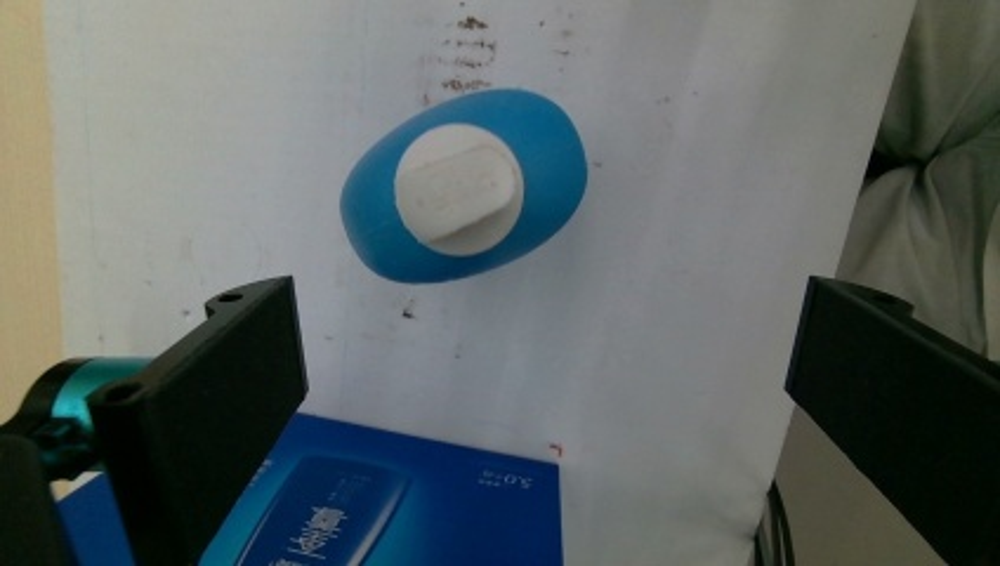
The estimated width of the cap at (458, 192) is three centimetres.
